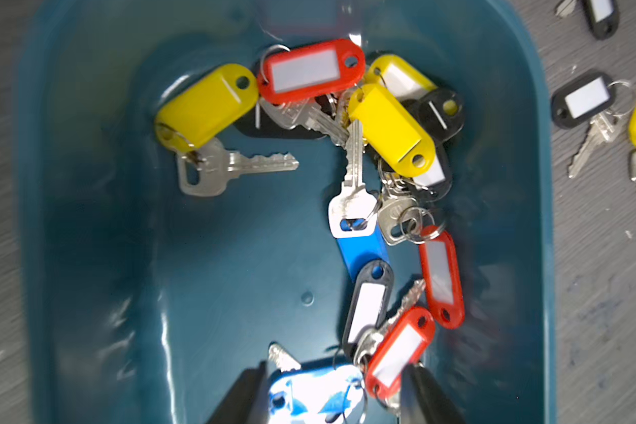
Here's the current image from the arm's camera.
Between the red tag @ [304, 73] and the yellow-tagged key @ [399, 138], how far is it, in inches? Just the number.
2.0

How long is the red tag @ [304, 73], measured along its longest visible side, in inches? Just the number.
1.9

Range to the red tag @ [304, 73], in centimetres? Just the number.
14.7

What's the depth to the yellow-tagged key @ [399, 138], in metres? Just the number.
0.158

